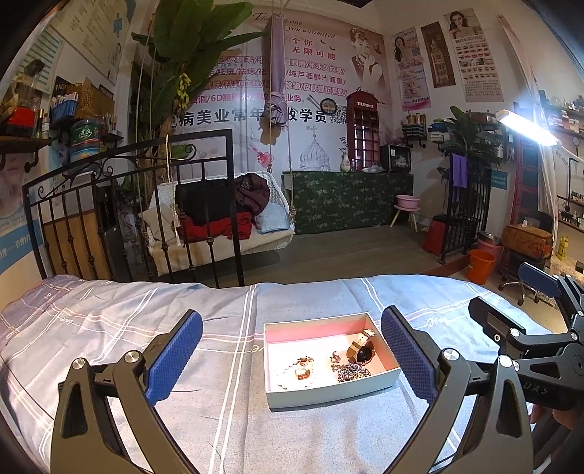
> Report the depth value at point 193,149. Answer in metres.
2.321 metres.
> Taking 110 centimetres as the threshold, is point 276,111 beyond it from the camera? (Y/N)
Y.
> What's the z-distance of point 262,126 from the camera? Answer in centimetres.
252.2 centimetres.
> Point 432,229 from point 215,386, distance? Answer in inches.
90.0 inches.
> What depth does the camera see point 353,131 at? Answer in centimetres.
286.7 centimetres.
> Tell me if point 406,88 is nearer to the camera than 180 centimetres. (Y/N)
N.
